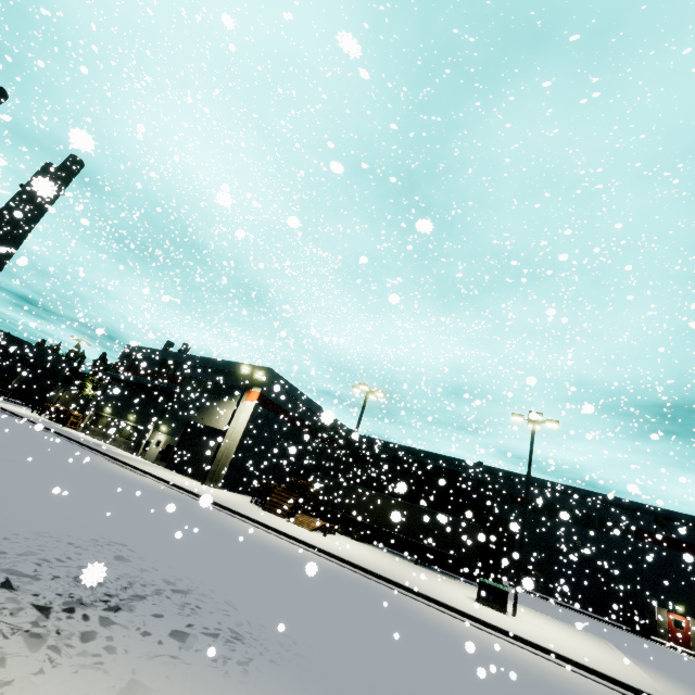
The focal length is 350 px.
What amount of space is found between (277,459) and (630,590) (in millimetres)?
35099

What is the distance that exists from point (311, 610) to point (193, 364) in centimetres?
3189

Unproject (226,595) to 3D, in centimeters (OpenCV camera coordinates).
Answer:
(-279, 572, 802)

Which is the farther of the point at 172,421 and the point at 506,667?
the point at 172,421

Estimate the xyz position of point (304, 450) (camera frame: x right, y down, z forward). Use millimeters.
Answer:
(-4806, 11499, 38938)

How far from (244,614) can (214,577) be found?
201cm

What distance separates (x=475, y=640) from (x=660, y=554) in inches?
1348

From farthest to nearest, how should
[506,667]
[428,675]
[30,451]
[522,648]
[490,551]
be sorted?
1. [490,551]
2. [30,451]
3. [522,648]
4. [506,667]
5. [428,675]

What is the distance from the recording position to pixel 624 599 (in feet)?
105

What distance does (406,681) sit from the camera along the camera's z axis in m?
6.85

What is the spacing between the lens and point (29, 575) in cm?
600

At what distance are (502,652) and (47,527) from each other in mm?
13617

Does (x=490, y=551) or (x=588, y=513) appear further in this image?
(x=588, y=513)

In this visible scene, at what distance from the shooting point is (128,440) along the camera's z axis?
115ft

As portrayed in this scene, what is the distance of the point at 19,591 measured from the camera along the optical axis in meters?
5.40

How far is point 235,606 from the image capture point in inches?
299

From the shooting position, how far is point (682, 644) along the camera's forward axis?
29500 mm

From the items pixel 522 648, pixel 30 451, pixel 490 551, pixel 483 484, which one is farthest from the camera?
pixel 483 484

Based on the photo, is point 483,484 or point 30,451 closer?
point 30,451

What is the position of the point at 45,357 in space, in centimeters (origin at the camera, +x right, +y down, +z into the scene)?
(-5902, 201, 6781)

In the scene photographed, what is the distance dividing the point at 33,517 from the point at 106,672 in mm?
6604

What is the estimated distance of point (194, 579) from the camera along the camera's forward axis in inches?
328

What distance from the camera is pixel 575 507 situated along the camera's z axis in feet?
120
